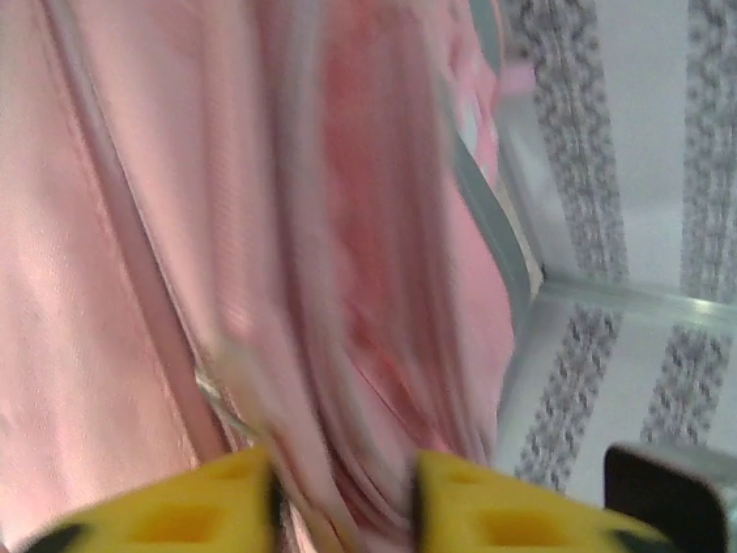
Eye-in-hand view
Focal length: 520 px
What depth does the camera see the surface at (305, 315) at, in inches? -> 3.4in
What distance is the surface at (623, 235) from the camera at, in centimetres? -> 66.7cm
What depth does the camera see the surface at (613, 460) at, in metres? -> 0.126m
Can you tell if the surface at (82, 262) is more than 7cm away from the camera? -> Yes
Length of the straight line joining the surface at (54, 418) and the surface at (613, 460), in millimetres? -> 140mm
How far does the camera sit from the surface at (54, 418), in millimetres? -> 125mm
